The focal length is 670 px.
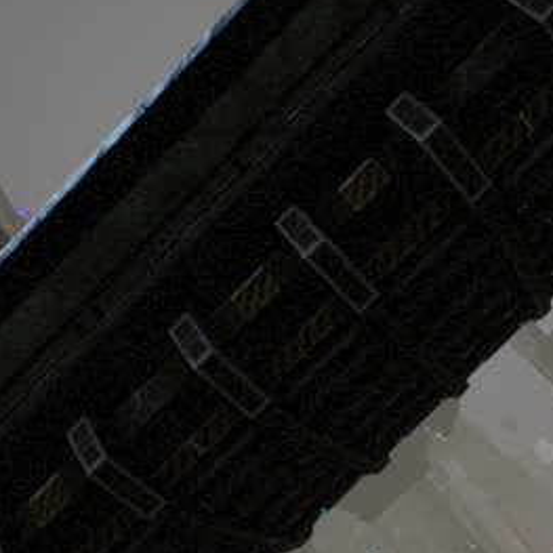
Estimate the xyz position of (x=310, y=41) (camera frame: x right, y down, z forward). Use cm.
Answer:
(37, -198, 654)

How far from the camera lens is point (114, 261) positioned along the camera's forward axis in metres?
6.90

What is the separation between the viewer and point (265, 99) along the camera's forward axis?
6.66m

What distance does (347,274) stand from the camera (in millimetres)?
5867

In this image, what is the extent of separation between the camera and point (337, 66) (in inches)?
267

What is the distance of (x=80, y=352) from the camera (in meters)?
6.67

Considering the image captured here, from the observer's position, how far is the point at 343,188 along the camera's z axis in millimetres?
6141

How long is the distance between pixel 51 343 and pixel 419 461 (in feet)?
132

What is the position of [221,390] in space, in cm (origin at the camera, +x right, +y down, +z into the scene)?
(-45, 100, 602)

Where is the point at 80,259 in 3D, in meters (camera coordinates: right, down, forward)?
(-1.65, -0.07, 6.71)

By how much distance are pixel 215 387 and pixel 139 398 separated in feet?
2.57

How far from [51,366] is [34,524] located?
146 cm

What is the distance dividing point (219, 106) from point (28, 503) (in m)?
3.96

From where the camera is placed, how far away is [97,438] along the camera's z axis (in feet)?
20.6

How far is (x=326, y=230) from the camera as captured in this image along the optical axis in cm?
604

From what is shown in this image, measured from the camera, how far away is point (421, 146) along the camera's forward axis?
19.0 ft
